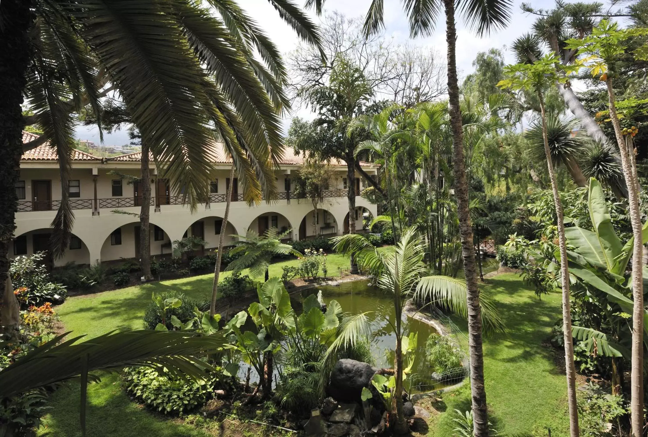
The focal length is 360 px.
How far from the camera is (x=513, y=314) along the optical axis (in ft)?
33.2

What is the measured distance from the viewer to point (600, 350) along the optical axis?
5.27 metres

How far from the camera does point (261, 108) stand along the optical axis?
5.18m

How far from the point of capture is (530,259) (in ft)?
27.6

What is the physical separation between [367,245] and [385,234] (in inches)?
647

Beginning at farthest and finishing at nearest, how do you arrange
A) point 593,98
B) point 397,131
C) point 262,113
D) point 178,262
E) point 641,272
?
point 178,262, point 593,98, point 397,131, point 262,113, point 641,272

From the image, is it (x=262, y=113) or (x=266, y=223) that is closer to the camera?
(x=262, y=113)

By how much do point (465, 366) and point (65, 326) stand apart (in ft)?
33.6

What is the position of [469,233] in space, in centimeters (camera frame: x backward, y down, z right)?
(-455, 20, 186)

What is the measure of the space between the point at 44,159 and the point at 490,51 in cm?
2383

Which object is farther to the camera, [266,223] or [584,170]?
[266,223]

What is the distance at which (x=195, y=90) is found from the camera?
11.4 ft

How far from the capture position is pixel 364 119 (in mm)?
12023

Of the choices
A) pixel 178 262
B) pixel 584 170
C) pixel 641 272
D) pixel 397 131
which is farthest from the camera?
pixel 178 262

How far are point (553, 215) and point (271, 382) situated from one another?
7.21m

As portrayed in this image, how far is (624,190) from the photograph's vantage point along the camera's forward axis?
8.30m

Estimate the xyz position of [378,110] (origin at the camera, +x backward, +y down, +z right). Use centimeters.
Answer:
(-1602, -485, 246)

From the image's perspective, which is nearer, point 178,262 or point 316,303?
point 316,303

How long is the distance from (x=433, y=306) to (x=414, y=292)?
4.13 meters

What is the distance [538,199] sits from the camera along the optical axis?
965 cm

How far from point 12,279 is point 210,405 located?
940 cm

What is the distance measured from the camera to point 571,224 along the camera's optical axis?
25.9 feet

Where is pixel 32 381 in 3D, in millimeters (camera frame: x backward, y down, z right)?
(-1752, 803, -1436)
